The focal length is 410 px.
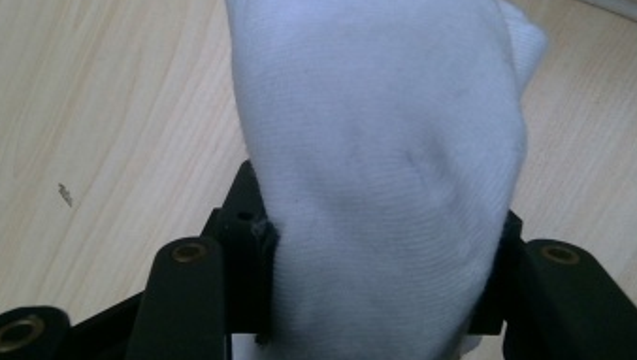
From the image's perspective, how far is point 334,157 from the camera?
0.248 ft

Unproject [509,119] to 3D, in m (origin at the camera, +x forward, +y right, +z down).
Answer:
(0.077, 0.036, -0.011)

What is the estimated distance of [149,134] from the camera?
0.23 m

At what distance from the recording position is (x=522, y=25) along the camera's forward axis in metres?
0.08

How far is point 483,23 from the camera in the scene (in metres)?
0.08

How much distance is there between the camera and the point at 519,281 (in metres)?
0.07

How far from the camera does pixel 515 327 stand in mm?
76

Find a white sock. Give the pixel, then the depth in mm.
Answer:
(381,166), 74 mm

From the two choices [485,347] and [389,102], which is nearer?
[389,102]

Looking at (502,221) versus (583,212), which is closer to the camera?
(502,221)

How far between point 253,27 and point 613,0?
17.9 centimetres

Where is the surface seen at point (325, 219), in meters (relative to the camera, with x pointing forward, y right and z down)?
(0.076, 0.001, 0.007)

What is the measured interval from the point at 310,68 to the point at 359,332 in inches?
1.97

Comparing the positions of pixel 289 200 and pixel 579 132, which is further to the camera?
pixel 579 132

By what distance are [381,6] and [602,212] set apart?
0.17 meters

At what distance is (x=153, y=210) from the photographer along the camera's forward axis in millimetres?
233

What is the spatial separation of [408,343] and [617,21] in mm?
189

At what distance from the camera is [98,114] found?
0.785 ft
